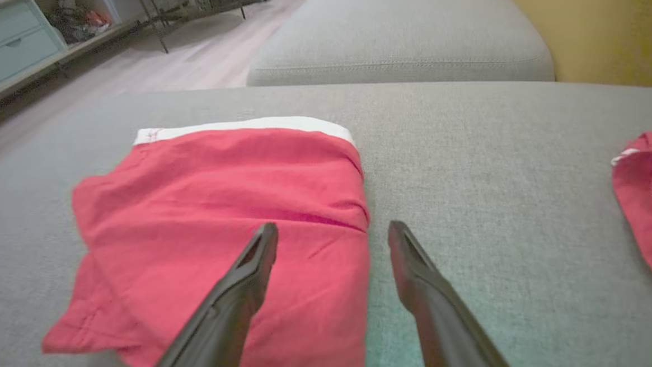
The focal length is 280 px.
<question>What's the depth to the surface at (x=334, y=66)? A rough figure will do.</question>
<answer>approximately 0.51 metres</answer>
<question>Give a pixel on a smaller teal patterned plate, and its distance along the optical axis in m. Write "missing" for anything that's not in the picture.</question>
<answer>missing</answer>
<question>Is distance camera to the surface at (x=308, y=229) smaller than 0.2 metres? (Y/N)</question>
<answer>Y</answer>
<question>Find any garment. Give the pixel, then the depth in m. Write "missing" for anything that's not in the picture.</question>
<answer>(x=221, y=205), 0.15 metres</answer>
